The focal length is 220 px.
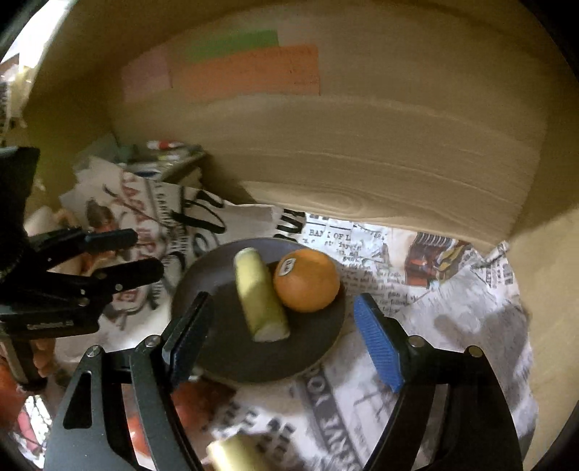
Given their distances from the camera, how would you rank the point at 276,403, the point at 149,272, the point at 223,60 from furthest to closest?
the point at 223,60 → the point at 276,403 → the point at 149,272

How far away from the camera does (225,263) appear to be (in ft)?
0.921

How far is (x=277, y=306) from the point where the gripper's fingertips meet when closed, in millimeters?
79

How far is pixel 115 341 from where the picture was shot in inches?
7.82

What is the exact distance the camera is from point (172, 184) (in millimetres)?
257

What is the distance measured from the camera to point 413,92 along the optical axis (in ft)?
0.570

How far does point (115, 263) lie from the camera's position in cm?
29.8

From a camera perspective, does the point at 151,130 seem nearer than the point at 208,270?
No

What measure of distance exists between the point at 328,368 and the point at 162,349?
166mm

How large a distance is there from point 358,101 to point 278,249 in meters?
0.208

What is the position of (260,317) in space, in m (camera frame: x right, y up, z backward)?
(-0.020, -0.069, -0.191)

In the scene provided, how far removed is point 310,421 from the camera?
146 millimetres

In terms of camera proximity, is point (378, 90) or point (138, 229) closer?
point (378, 90)

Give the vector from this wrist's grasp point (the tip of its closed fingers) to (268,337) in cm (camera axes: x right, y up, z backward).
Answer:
(-1.4, -5.1, -6.0)

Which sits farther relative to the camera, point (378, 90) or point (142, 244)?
point (142, 244)

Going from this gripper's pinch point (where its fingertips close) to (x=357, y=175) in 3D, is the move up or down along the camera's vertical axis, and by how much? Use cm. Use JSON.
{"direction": "up", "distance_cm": 11.9}

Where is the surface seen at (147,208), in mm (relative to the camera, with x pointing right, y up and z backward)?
(-192, 44, -274)

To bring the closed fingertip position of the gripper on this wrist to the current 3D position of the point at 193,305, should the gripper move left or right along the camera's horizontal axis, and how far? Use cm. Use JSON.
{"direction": "left", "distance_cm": 4.4}

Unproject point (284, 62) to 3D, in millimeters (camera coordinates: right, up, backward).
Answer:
(2, 208, -203)

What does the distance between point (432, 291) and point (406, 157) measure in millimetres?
173

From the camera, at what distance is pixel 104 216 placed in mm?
289

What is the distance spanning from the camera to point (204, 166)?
0.347 meters

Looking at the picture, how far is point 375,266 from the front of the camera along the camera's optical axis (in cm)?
28.4

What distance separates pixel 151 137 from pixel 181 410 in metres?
0.431

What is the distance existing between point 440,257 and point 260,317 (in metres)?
0.271

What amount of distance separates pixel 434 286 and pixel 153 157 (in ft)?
1.535

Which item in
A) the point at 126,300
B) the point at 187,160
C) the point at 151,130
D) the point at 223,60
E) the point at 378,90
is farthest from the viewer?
the point at 151,130
